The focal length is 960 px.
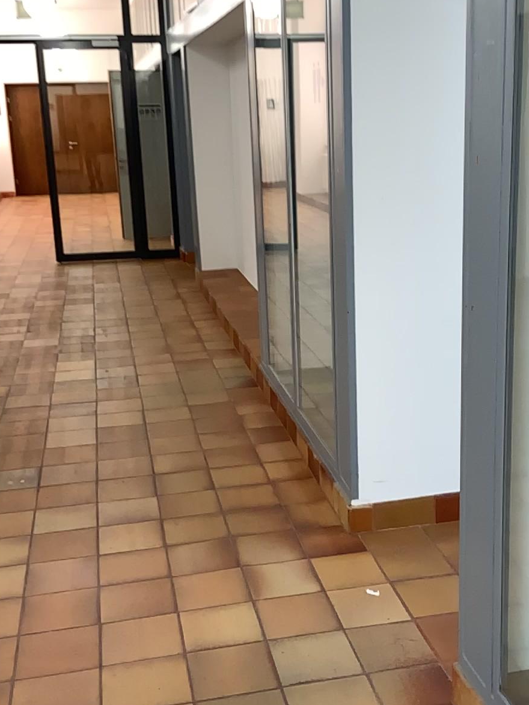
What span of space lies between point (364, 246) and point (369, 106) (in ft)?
1.61

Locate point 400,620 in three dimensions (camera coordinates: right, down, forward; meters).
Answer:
(0.43, 0.85, 3.00)

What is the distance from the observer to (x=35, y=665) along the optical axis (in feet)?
9.36

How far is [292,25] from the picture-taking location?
4.20 m

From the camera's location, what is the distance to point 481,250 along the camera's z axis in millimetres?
2184

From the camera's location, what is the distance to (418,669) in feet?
8.95

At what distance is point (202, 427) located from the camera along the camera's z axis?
190 inches

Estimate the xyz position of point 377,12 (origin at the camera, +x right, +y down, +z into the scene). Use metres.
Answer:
(0.39, -1.17, 3.27)

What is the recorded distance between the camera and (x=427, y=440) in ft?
11.9

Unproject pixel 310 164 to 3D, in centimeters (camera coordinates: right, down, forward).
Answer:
(21, -84, 430)

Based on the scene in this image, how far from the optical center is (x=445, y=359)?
3.53 metres

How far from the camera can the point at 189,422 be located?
16.0 feet

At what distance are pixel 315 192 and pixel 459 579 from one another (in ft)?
7.39

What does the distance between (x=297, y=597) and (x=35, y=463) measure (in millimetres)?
1750

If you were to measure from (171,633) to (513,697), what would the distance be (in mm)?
1095

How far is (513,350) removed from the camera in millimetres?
2302
